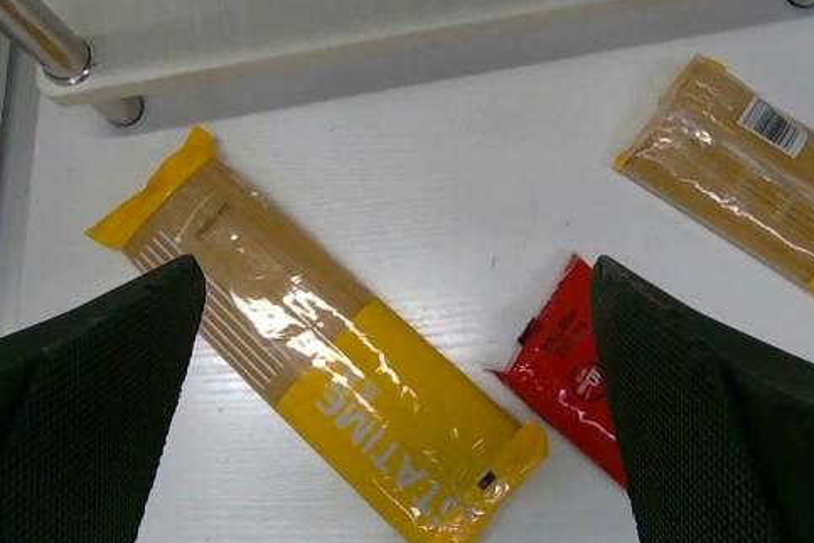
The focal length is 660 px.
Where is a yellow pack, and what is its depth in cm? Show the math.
Location: (423, 446)
Edge pixels: (157, 172), (494, 514)
Size in pixels = sqrt((494 - 157)^2 + (514 - 172)^2) = 480 px
Actual size: about 27.0 cm
Depth = focal length * actual size / size in pixels = 660 * 27.0 / 480 = 37.1 cm
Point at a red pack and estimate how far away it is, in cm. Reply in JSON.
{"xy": [555, 375], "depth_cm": 35.5}
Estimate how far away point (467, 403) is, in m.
0.36
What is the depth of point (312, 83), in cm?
43.8
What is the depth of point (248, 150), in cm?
42.5
